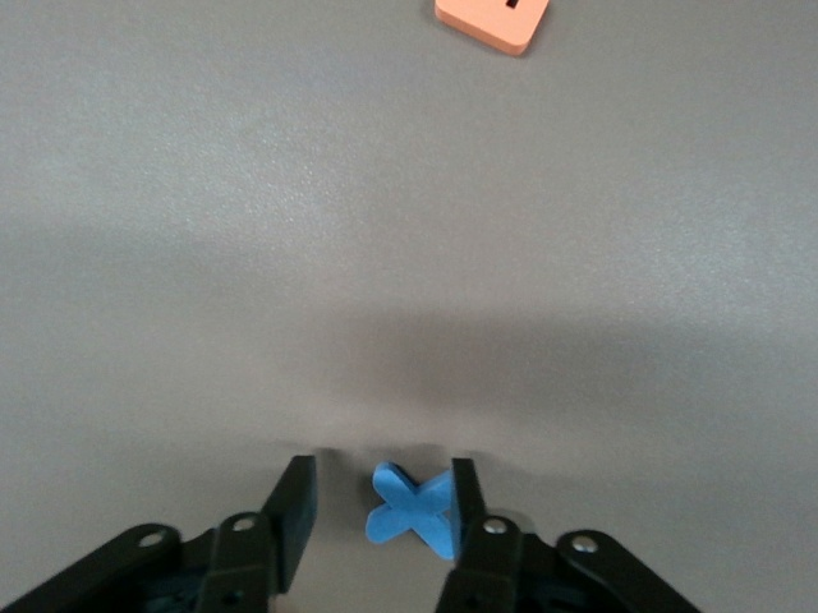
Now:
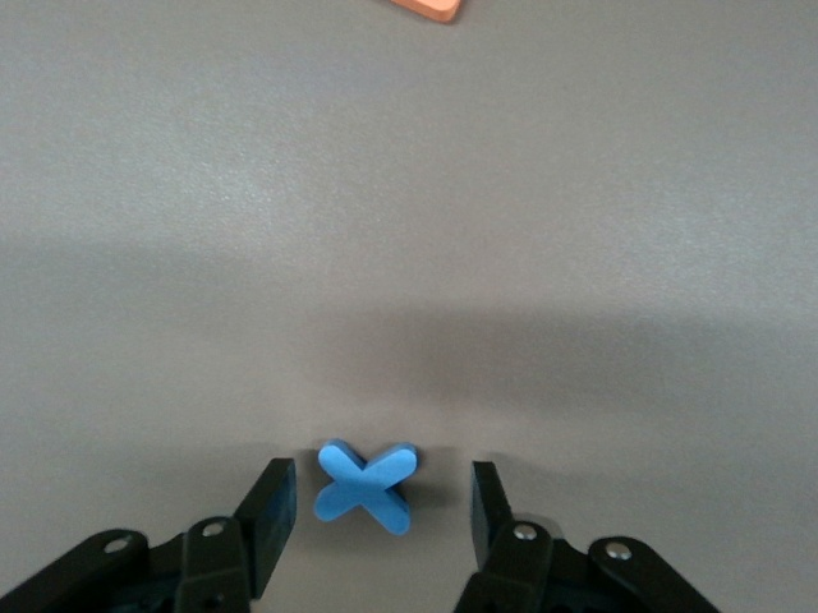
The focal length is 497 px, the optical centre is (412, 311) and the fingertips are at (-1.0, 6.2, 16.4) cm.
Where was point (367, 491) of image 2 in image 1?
[419, 516]
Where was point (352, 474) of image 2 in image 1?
[405, 498]
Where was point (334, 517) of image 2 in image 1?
[385, 540]
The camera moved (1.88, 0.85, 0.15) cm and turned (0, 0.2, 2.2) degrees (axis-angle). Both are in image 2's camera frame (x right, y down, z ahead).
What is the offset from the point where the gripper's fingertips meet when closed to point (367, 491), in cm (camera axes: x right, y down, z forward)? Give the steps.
In image 1: (419, 516)
Lens distortion: small
With the camera's turn undone = (419, 516) rotated by (0, -0.2, -2.2) degrees = (425, 516)
Parallax in x = 425 − 367 = 58 px
Pixels from centre = 425 − 412 = 13 px
Depth = (focal length × move right − pixels from centre × move ahead) ÷ parallax = (497 × 1.88 − 13 × 0.15) ÷ 58 = (934.36 − 1.95) ÷ 58 = 932.41 ÷ 58 = 16.1 cm
Right of the camera = (x − centre x) × depth ÷ focal length = (367 − 412) × 16.1 ÷ 497 = -1.5 cm
Down from the camera = (y − centre y) × depth ÷ focal length = (491 − 311) × 16.1 ÷ 497 = 5.8 cm
Offset = (right, down, depth) − fingertips = (-1.5, 5.8, 16.1) − (-1.0, 6.2, 16.4) = (-0.5, -0.4, -0.3) cm
Between the fingers? yes
